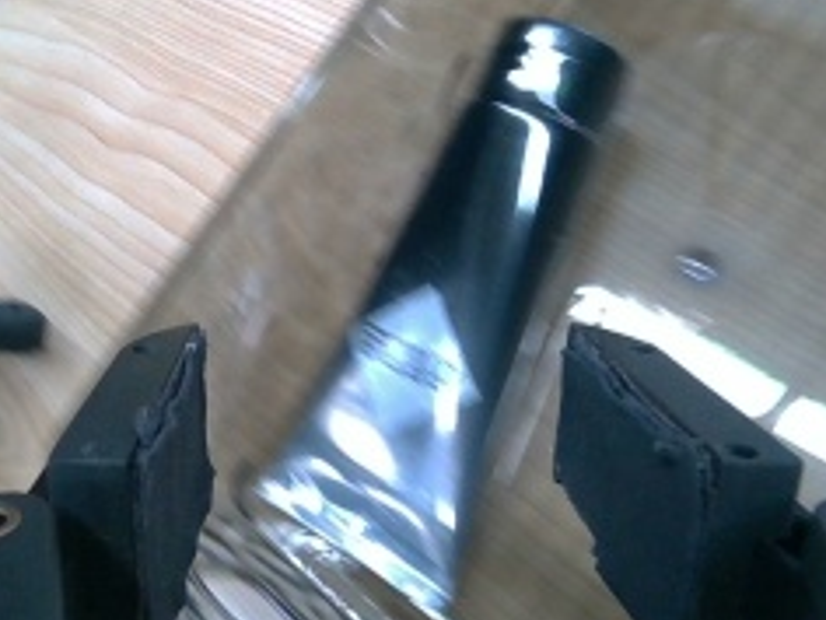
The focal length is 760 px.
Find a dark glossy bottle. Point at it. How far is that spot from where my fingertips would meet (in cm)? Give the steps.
Where the fingertips would meet: pixel (377, 383), depth ≈ 11.2 cm
Dark glossy bottle: pixel (372, 478), depth ≈ 21.0 cm
Ahead = object depth - fingertip depth = 21.0 - 11.2 = 9.8 cm
Right of the fingertips ≈ 0.6 cm
Down from the fingertips ≈ 3.2 cm
Distance = √(ahead² + right² + down²) = √(9.8² + 0.6² + 3.2²) = 10.3 cm
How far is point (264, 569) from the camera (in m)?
0.224
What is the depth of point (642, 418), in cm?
7.9
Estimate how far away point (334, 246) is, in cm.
24.1
